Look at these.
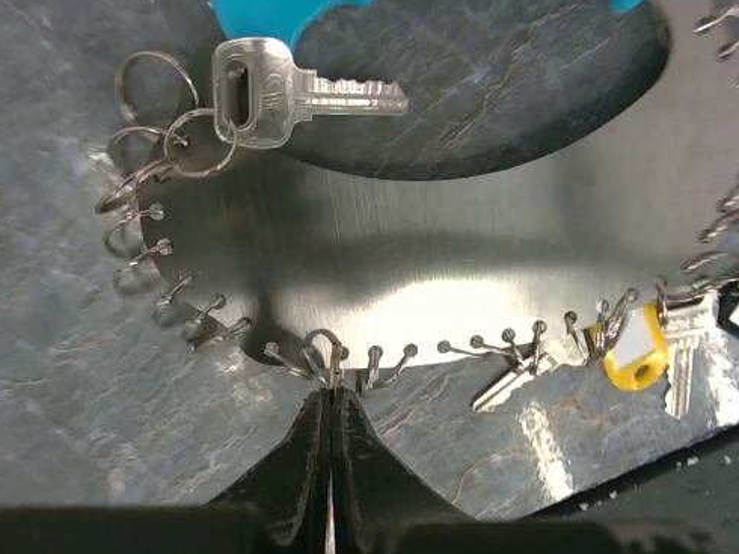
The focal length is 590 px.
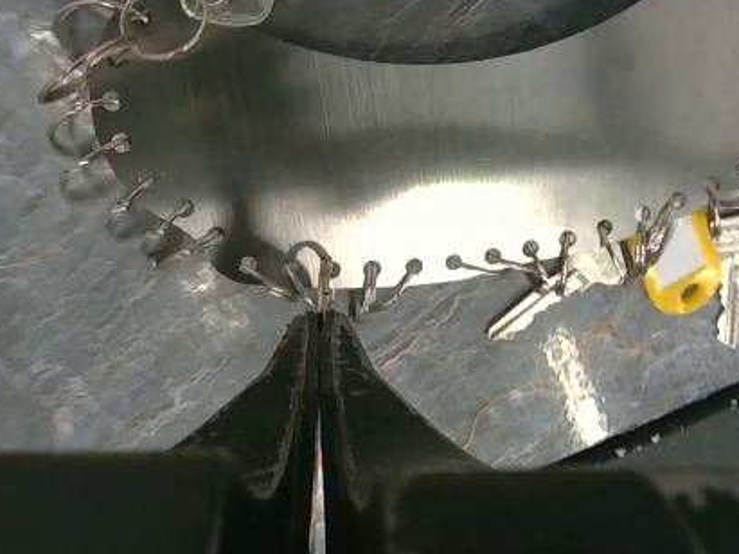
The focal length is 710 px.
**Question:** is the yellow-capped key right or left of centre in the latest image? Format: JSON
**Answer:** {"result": "right"}

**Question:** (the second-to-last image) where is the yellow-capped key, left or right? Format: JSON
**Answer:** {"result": "right"}

